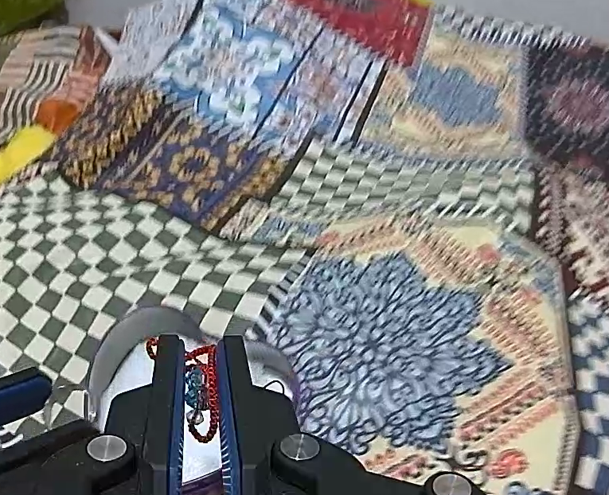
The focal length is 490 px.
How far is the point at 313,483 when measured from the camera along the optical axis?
0.244 feet

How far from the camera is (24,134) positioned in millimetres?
486

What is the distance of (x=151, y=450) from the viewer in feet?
0.249

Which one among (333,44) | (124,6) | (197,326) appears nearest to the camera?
(197,326)

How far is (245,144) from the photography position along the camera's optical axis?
0.427 metres

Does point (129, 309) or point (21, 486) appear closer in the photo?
point (21, 486)

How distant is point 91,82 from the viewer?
81.6cm

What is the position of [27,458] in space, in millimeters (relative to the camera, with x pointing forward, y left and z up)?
(114, 75, -62)

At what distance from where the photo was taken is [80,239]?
300 mm

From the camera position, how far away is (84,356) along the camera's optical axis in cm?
25.0

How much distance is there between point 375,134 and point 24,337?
0.348 m

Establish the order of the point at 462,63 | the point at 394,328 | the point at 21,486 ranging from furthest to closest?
the point at 462,63 → the point at 394,328 → the point at 21,486

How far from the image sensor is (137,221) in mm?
326

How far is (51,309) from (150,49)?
33.4 cm

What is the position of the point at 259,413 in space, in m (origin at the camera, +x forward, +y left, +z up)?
(0.090, 0.008, -0.032)

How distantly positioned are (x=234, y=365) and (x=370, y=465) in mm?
126

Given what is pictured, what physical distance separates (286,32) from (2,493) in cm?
50.2

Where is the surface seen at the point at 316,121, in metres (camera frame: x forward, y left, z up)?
(0.450, -0.014, 0.116)

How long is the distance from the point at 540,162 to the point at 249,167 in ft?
0.858

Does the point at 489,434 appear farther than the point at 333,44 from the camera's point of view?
No

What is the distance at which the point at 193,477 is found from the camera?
0.184 metres

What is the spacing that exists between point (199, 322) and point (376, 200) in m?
0.173
